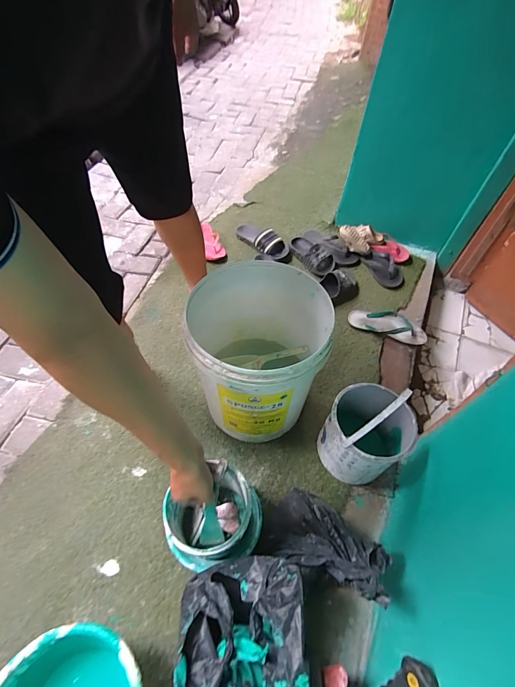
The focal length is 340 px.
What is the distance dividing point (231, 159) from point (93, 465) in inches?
74.99

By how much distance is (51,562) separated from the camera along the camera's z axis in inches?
29.12

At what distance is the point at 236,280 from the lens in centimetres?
81.4

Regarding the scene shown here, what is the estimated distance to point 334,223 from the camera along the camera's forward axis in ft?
5.027

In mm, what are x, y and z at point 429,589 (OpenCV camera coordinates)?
(286, 408, 565)

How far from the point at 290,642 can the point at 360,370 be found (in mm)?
711

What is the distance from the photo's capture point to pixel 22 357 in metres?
1.075

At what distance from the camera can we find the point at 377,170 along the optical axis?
1.344 metres

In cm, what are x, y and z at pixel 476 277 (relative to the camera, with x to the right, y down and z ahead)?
(87.0, -26.4, 135.1)

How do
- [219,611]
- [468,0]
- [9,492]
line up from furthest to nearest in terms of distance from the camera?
[468,0], [9,492], [219,611]

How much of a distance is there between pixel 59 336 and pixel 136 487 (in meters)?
0.626

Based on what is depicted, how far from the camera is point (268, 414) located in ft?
2.463

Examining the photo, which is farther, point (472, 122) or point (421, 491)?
point (472, 122)

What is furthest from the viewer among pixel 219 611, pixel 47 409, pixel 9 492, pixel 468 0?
pixel 468 0

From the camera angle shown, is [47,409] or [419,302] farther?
[419,302]

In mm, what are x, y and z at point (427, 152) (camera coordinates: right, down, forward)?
(637, -715, 1272)

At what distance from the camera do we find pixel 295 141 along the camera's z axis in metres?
2.318

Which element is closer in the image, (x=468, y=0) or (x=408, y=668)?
(x=408, y=668)

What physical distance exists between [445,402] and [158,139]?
1090 millimetres

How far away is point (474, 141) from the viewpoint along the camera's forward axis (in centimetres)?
119.3

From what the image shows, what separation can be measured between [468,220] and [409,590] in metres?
1.271

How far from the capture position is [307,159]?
2.163 metres

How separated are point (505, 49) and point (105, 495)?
5.741ft
